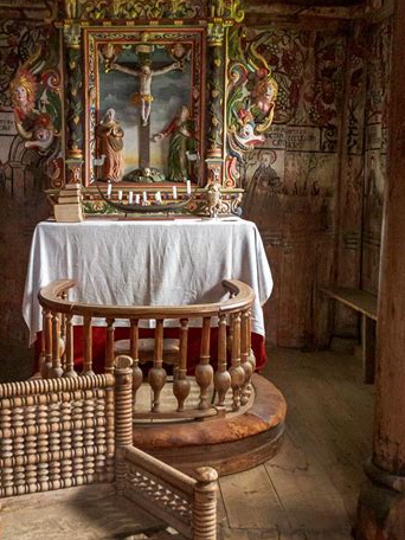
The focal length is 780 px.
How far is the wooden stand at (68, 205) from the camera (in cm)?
612.5
